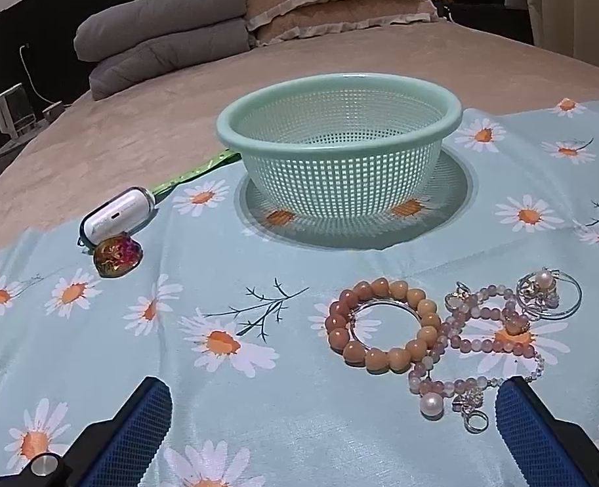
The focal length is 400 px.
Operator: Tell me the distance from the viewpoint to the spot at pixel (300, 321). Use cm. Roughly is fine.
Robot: about 25 cm
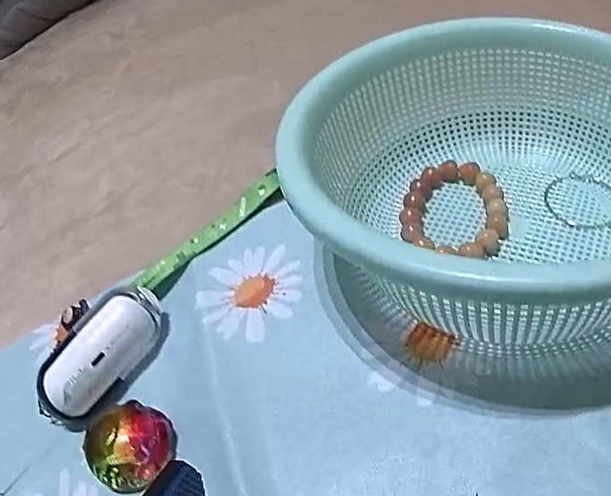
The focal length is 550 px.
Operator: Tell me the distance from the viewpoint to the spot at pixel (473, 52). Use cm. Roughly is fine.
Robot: about 30 cm
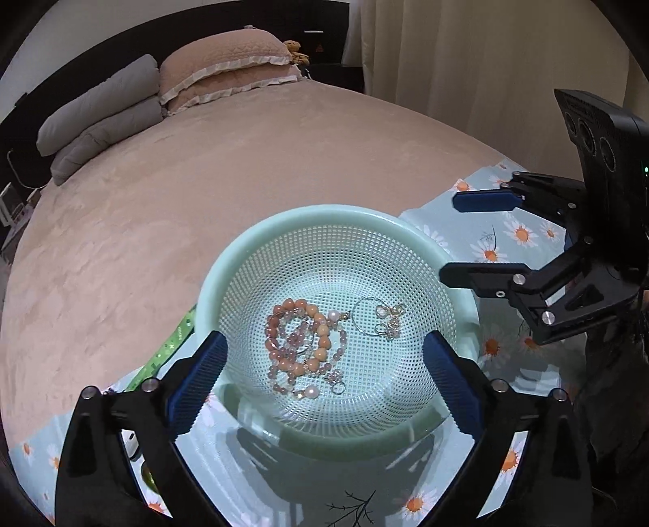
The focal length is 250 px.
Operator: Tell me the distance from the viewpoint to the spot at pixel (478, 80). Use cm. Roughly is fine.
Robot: about 77 cm
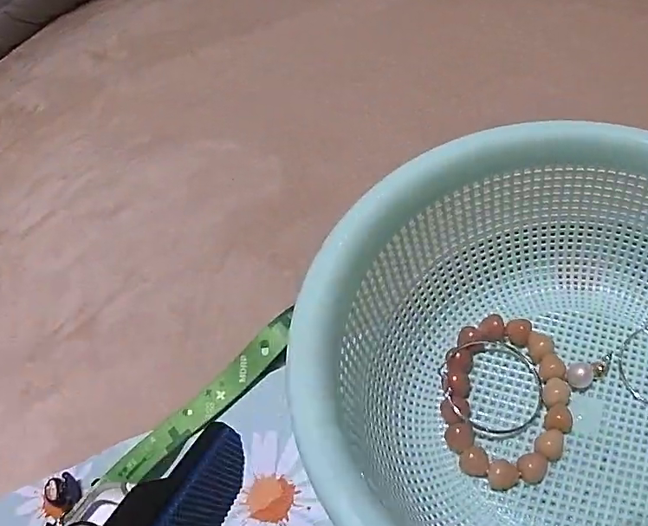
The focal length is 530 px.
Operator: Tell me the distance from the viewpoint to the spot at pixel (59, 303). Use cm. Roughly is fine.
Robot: about 34 cm
